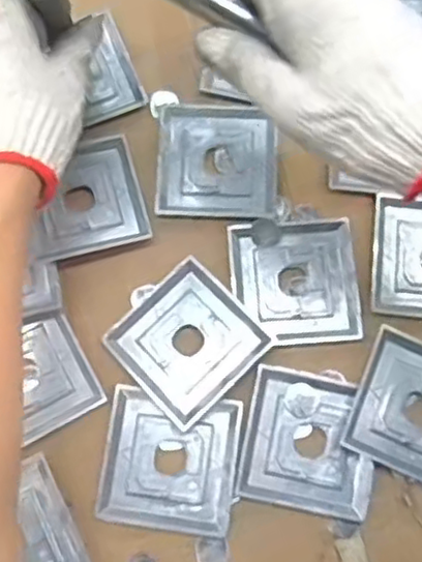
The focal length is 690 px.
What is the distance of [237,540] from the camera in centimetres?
47.6

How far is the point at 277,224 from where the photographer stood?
51.6 cm

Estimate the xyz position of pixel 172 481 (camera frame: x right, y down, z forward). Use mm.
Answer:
(-27, 138, 481)

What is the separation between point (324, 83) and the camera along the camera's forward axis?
32.8cm

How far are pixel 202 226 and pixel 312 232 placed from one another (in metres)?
0.082

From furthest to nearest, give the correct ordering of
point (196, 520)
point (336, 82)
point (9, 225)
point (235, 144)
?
point (235, 144), point (196, 520), point (9, 225), point (336, 82)

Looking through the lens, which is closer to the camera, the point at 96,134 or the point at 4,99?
the point at 4,99

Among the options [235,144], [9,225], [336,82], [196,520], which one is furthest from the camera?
[235,144]

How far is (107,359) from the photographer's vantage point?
49.6 cm

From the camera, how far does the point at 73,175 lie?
0.521 meters

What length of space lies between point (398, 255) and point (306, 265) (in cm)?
6.8

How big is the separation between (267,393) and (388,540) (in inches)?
4.97

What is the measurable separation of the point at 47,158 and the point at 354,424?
270mm

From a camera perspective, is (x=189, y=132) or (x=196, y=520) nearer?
(x=196, y=520)

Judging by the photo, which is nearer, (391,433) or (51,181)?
(51,181)

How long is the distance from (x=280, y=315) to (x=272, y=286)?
0.022 metres

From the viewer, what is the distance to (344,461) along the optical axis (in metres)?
0.479

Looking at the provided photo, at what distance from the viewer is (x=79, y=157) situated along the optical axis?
0.526 metres

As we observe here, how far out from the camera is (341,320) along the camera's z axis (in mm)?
501

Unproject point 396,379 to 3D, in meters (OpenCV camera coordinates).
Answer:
(0.130, 0.069, 0.488)

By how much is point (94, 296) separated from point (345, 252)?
0.611 ft

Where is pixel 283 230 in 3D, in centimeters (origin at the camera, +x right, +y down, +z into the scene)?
(5.4, -3.8, 51.6)

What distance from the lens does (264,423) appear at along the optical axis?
48.7 cm
